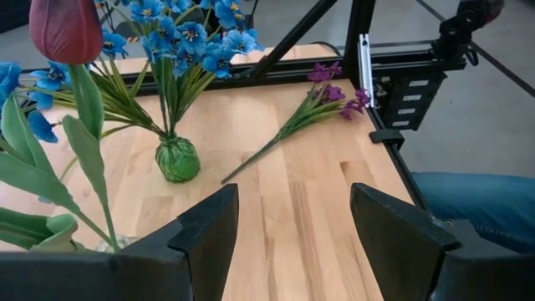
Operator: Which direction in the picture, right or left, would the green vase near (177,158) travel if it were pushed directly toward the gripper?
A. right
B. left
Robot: A
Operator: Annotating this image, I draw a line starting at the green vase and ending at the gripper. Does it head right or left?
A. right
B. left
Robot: A
